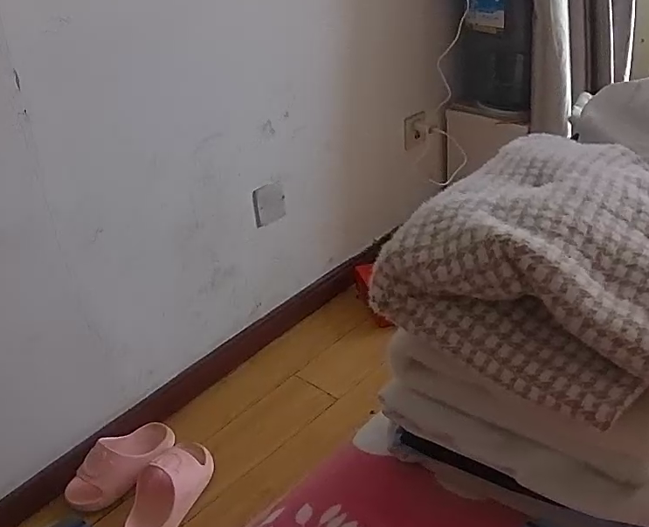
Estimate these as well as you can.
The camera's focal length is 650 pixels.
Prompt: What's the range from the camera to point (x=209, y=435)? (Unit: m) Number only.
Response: 1.22

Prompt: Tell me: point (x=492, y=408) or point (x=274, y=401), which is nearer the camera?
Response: point (x=492, y=408)

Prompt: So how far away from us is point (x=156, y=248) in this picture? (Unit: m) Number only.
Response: 1.21

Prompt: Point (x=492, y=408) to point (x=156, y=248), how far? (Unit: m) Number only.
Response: 0.90

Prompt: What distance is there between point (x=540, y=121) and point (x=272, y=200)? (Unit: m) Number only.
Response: 0.66

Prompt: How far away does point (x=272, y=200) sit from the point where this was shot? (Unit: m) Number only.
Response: 1.36

